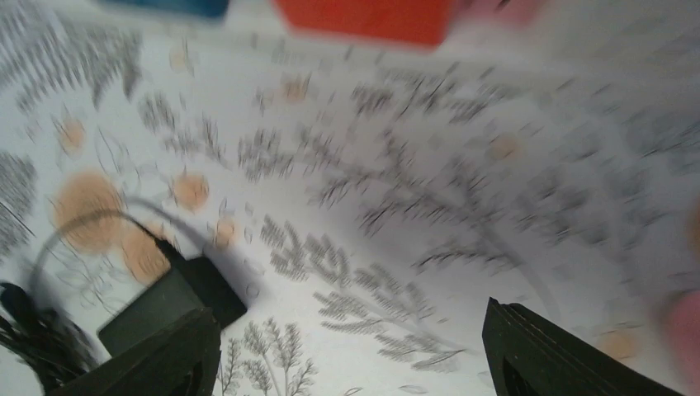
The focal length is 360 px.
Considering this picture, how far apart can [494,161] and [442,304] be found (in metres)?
0.066

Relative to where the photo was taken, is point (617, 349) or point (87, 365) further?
point (87, 365)

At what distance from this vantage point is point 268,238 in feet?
0.543

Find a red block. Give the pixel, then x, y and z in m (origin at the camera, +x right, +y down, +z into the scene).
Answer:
(366, 16), at (0.005, -0.060, 0.114)

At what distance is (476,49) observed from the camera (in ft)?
0.411

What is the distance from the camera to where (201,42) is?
171 mm

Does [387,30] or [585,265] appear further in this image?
[585,265]

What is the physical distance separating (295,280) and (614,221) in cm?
13.8

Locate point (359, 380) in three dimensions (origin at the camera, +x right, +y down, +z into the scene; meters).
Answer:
(0.004, 0.080, 0.158)

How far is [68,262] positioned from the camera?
7.13 inches

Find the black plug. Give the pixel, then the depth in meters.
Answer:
(168, 295), 0.145 meters

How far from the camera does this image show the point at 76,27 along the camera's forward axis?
183 millimetres

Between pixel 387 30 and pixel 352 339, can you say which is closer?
pixel 387 30

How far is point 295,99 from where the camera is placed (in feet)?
0.540

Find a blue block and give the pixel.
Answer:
(166, 6)

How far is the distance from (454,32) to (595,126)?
0.241 feet

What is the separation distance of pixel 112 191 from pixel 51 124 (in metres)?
0.051

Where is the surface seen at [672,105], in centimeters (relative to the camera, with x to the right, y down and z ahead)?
(12.8, -3.8, 14.0)

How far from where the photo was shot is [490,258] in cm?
15.1

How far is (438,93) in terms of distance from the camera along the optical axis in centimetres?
15.5
